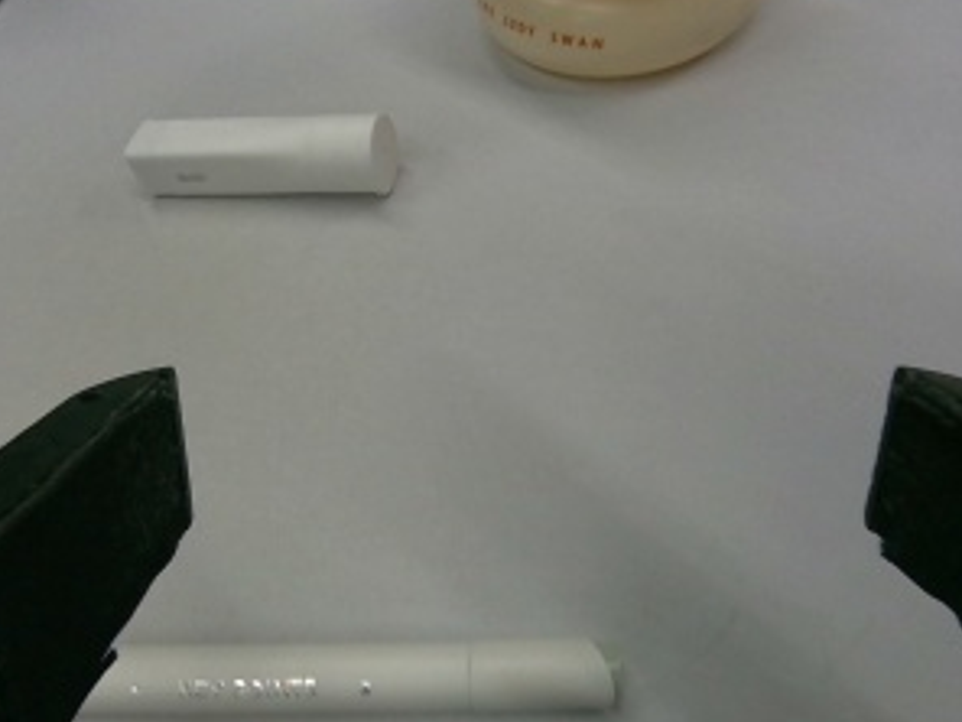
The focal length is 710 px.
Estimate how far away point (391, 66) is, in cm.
27.0
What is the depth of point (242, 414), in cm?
18.8
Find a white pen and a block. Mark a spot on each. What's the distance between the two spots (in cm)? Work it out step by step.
White pen: pixel (372, 678), depth ~ 13.7 cm
Block: pixel (264, 154), depth ~ 22.0 cm
Difference across the image ~ 13.2 cm
Depth difference = 22.0 - 13.7 = 8.3 cm
Distance = sqrt(difference across the image**2 + depth difference**2) = sqrt(13.2**2 + 8.3**2) = 15.6 cm
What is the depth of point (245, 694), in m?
0.141
